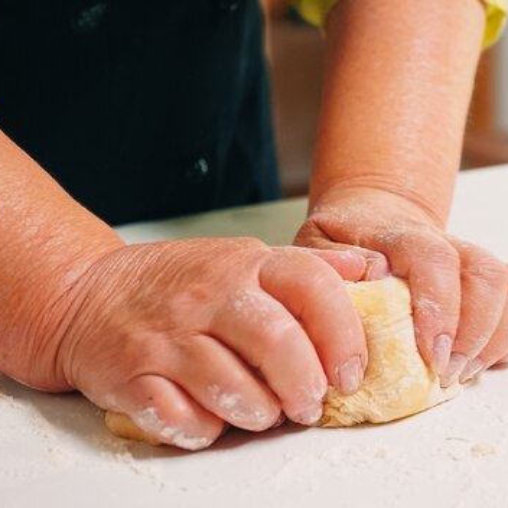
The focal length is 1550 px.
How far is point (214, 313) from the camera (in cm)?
73.1
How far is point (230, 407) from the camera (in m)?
0.722
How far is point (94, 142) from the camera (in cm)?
103.8
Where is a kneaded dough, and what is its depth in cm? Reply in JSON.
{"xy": [381, 375], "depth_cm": 75.1}
